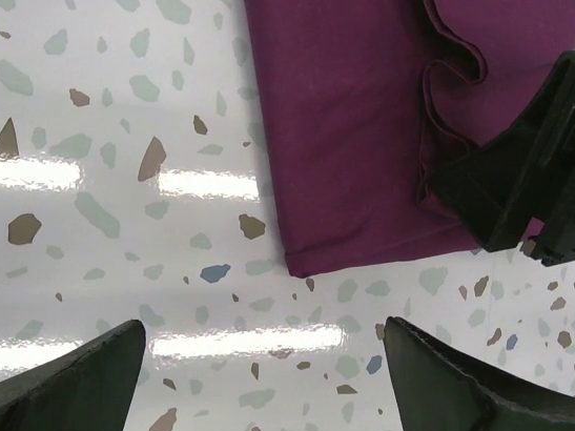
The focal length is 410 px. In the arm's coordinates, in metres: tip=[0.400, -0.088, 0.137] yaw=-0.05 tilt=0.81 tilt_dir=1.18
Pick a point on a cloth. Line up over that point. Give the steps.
Cloth: at (382, 89)
Where the gripper would land: (207, 277)
Error right in the image ≈ 0.109 m
Error up in the image ≈ 0.123 m
Image right, in the arm's axes = (cos(yaw), sin(yaw)) = (cos(-0.05), sin(-0.05)) = (0.999, -0.050)
Image up, in the arm's axes = (-sin(yaw), cos(yaw)) = (0.050, 0.999)
Move = error right × image right + error up × image up = 0.109 × (0.999, -0.050) + 0.123 × (0.050, 0.999) = (0.115, 0.117) m
Target = tip + move = (0.400, -0.088) + (0.115, 0.117) = (0.515, 0.029) m
Length of the move = √(0.115² + 0.117²) = 0.164 m
Lined up before the move (within 0.02 m)? 0.164 ≥ 0.02, so no
